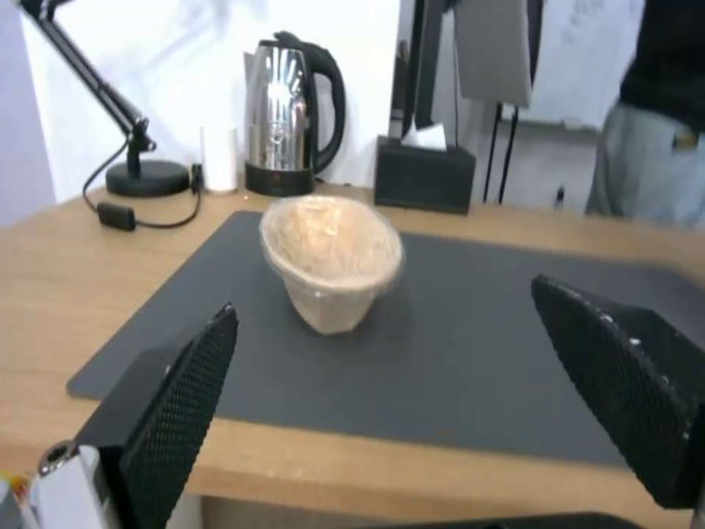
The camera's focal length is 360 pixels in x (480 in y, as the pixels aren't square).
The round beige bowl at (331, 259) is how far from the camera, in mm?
roughly 440 mm
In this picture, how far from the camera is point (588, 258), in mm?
roughly 600 mm
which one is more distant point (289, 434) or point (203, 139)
point (203, 139)
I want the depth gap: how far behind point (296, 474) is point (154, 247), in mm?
roughly 260 mm
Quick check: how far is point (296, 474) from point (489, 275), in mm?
roughly 369 mm
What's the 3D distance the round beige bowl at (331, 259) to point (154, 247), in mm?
roughly 252 mm
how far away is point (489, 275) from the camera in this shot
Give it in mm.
roughly 505 mm
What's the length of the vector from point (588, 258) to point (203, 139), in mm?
roughly 699 mm
